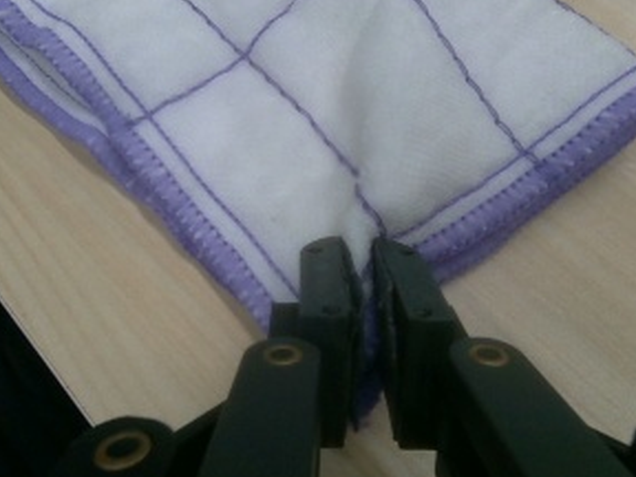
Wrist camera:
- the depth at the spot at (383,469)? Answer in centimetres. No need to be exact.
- 10 cm.
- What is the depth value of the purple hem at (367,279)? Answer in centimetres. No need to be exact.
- 10 cm.
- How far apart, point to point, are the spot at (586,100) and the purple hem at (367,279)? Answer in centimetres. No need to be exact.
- 7 cm.
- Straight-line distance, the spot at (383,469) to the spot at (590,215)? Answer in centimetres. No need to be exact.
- 8 cm.
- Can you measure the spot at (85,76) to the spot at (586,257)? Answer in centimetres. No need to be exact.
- 14 cm.
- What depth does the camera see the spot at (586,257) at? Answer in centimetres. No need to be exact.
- 12 cm.
